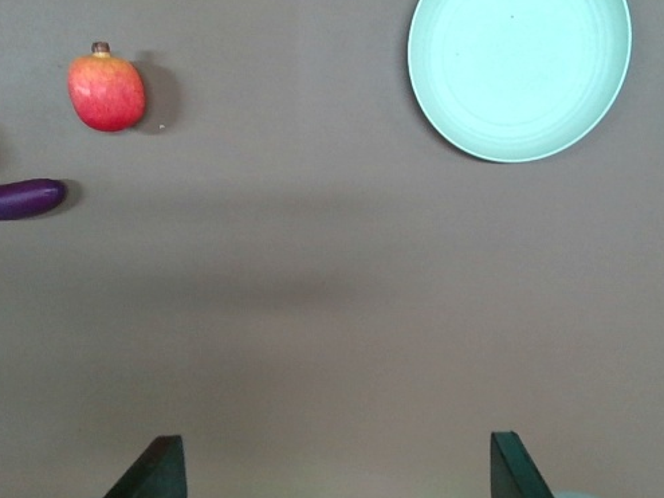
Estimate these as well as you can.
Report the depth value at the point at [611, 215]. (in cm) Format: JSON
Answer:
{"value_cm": 56.3}
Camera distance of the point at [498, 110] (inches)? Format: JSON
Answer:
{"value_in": 21.6}
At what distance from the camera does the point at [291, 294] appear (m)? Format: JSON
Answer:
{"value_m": 0.635}
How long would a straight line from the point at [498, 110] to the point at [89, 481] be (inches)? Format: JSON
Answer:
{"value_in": 28.5}
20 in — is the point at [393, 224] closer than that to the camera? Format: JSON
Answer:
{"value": false}
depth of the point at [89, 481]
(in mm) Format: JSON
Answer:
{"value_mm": 740}
